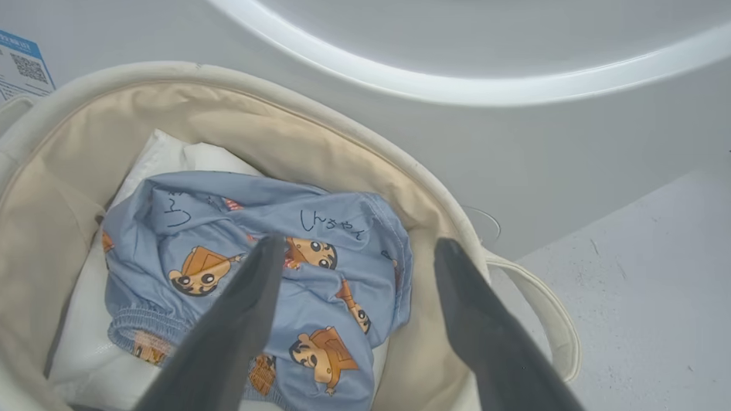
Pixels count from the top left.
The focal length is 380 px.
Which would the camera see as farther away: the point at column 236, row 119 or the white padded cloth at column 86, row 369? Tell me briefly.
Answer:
The point at column 236, row 119.
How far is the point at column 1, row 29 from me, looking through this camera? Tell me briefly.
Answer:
The camera is 26.9 centimetres from the point at column 1, row 29.
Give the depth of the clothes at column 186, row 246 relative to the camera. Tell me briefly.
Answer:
26.1 centimetres or so.
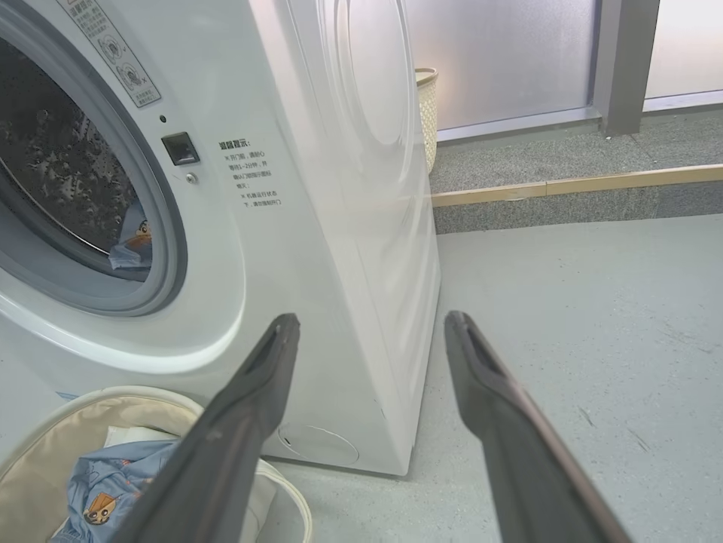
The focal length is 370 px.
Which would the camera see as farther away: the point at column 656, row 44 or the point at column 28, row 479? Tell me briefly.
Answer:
The point at column 656, row 44.
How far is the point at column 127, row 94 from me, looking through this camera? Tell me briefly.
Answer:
The camera is 24.5 centimetres from the point at column 127, row 94.
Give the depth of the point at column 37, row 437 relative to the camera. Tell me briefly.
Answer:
44.3 centimetres or so.
